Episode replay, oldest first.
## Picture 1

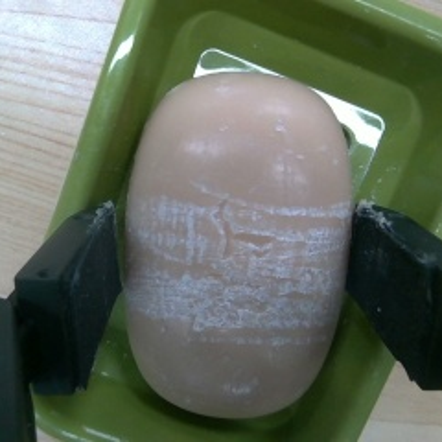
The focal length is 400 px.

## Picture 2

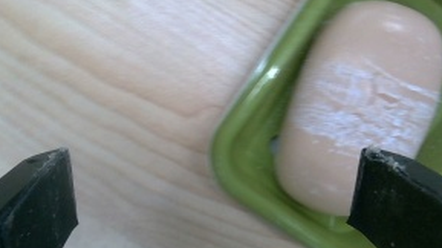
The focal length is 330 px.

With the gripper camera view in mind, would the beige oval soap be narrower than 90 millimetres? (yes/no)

yes

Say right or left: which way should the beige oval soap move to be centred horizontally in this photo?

left

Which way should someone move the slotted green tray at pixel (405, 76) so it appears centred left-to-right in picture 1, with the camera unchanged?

left

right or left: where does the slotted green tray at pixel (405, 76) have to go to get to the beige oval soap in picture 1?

left

